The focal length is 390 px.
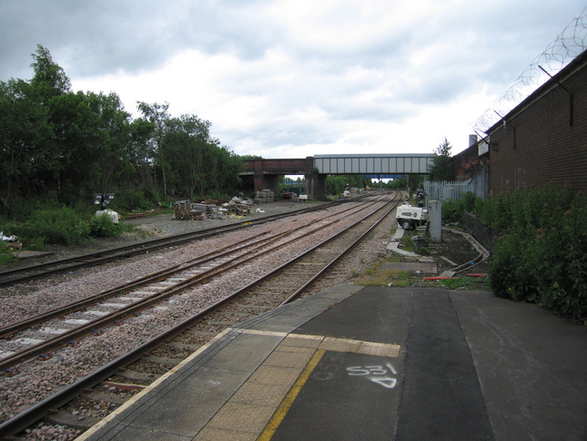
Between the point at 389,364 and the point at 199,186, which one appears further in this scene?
the point at 199,186

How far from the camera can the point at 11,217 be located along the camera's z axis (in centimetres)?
2111

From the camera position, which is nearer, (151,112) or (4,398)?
(4,398)

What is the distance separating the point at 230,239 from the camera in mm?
18406

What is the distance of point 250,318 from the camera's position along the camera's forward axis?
21.7 feet

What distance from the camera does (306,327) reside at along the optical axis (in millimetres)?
5797

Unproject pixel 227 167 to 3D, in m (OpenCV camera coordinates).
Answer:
(-8.70, -6.97, 51.47)

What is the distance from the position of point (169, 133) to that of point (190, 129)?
233cm

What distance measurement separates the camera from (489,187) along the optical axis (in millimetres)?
19406

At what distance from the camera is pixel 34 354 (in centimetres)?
551

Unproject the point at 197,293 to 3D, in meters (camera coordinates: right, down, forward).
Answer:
(-2.18, 1.65, 8.88)

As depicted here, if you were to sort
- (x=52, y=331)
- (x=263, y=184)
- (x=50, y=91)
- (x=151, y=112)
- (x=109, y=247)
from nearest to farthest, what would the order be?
(x=52, y=331)
(x=109, y=247)
(x=50, y=91)
(x=151, y=112)
(x=263, y=184)

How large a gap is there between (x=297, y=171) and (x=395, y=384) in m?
55.4

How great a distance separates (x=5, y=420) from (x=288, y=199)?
57709 millimetres

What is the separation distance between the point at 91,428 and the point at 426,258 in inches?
439

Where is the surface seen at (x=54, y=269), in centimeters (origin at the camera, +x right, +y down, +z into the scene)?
(-697, 142, 1145)

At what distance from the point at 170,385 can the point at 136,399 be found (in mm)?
362

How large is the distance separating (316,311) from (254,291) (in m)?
2.76

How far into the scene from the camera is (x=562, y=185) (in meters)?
9.30

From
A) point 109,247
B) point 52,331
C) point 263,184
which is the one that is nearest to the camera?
point 52,331

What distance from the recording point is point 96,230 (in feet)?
58.4

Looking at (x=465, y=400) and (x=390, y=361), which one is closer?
(x=465, y=400)

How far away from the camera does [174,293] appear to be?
8.80 meters
